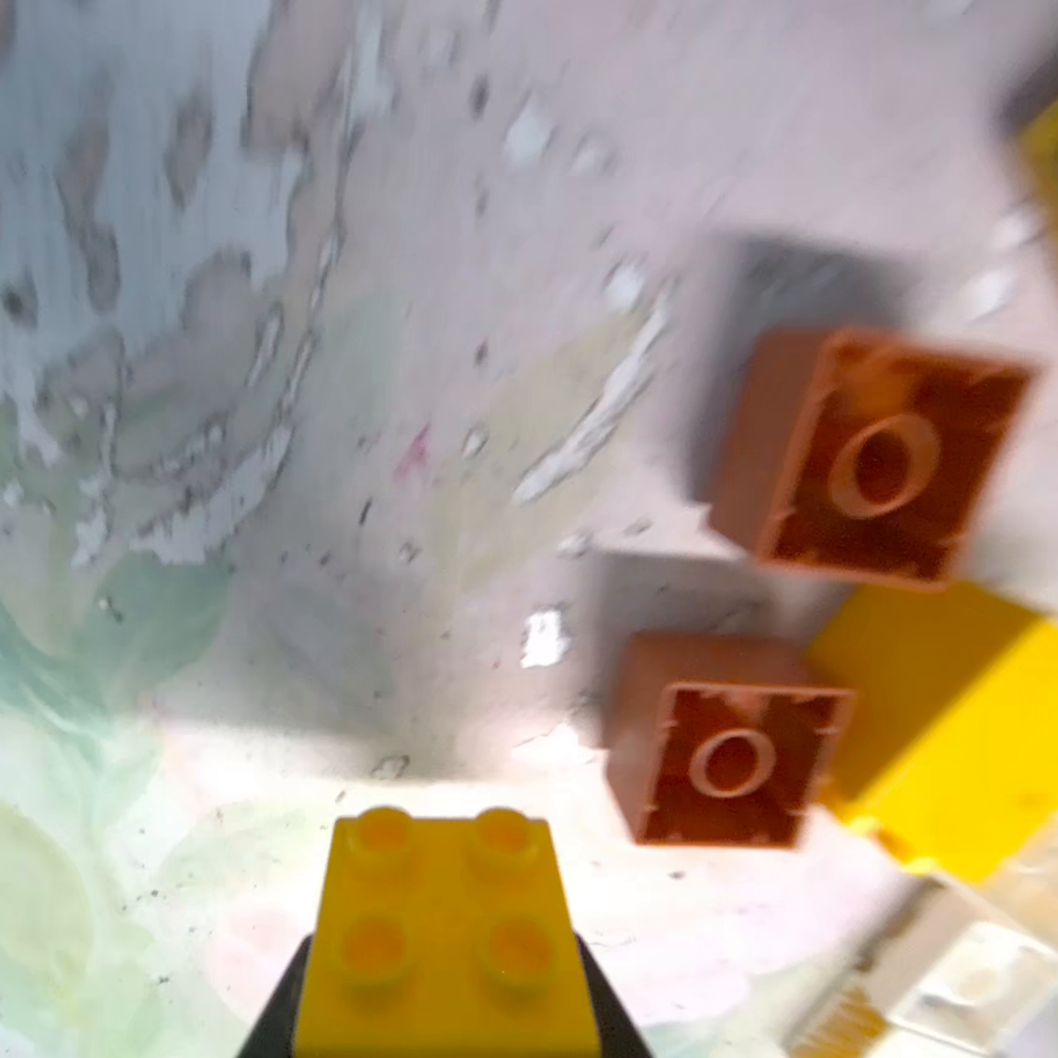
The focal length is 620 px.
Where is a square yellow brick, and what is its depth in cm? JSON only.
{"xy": [444, 996], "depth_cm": 7.0}
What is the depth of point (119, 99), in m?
0.087
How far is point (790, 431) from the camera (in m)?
0.088
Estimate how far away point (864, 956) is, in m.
0.154
